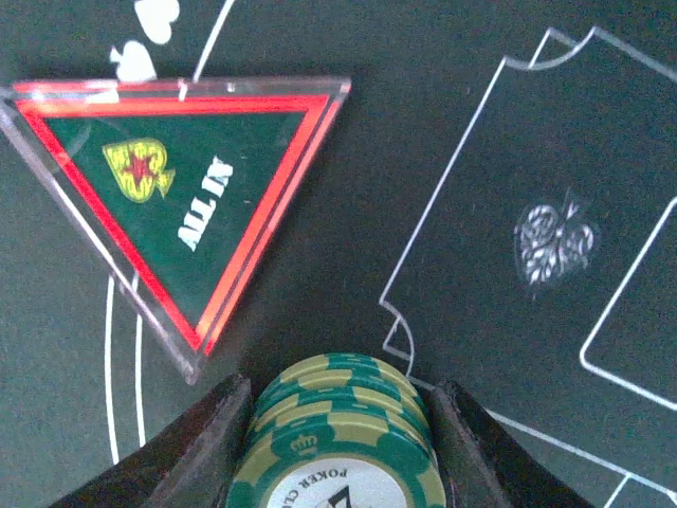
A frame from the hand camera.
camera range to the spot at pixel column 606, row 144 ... 0.090 meters.
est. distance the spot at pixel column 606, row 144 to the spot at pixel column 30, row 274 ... 0.130 meters.
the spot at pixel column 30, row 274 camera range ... 0.090 meters.
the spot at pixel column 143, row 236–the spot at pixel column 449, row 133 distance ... 0.068 meters.
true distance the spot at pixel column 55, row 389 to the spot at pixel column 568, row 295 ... 0.122 meters.
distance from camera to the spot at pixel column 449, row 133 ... 0.088 meters.
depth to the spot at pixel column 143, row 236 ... 0.086 meters.
